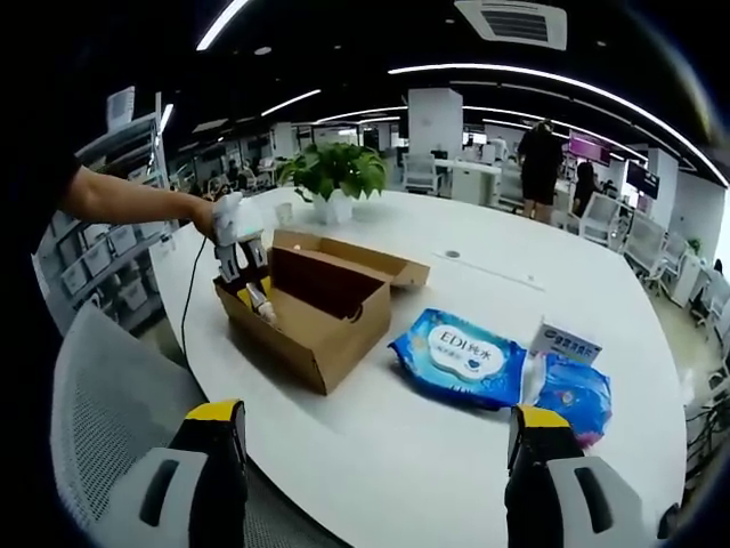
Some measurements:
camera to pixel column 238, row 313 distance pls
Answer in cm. 35.0 cm
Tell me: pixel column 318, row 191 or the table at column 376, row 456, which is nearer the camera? the table at column 376, row 456
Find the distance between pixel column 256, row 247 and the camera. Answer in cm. 37.1 cm
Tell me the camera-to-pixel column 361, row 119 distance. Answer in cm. 496.9 cm
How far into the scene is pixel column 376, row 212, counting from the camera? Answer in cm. 92.1 cm
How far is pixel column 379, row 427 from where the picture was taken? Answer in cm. 25.4 cm
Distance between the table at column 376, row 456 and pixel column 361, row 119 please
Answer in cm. 662.4 cm
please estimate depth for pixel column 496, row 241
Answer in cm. 67.6 cm
